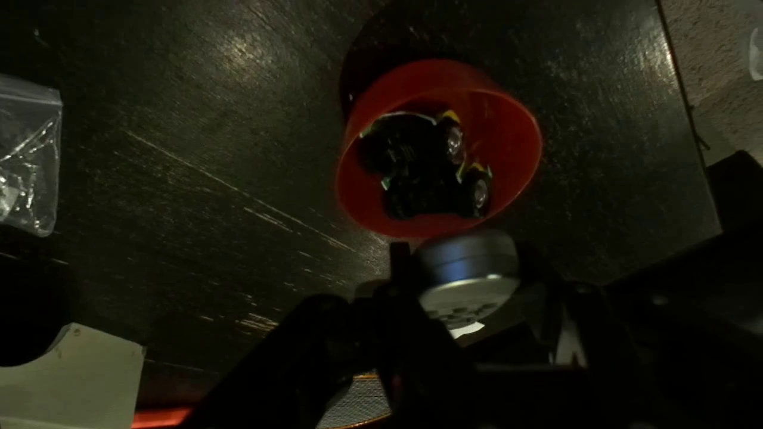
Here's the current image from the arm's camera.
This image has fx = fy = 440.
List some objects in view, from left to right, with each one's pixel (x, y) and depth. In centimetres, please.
- clear plastic bag: [31, 114]; 23.1 cm
- black toy car: [423, 165]; 24.1 cm
- red object: [501, 133]; 26.3 cm

